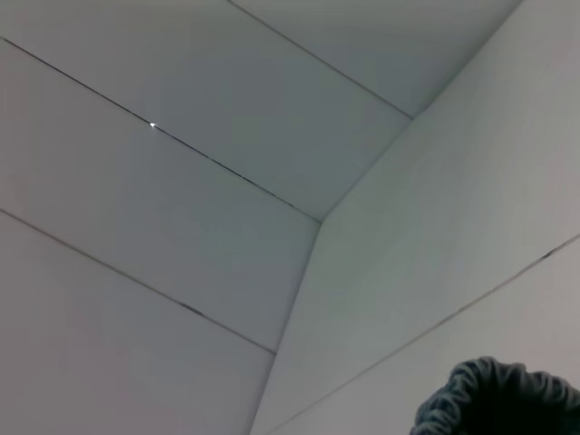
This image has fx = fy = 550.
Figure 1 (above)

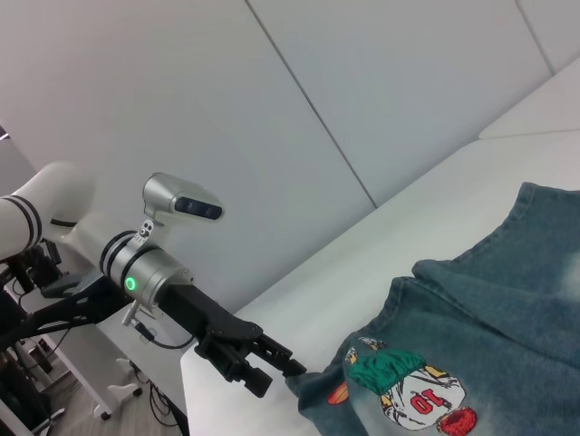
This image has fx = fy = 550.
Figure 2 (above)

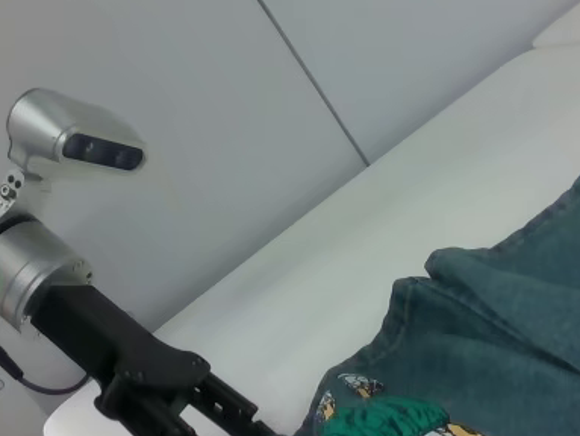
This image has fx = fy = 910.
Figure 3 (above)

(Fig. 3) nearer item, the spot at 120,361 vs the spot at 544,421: The spot at 544,421.
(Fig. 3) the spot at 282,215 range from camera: 90.8 centimeters.
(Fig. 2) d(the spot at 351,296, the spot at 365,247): 13.1 centimeters.
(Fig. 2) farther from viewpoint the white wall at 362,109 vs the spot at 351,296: The white wall at 362,109.
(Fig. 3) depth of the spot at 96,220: 84.8 centimeters.
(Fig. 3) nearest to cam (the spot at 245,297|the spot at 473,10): The spot at 245,297.
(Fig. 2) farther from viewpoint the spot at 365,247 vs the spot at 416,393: The spot at 365,247.
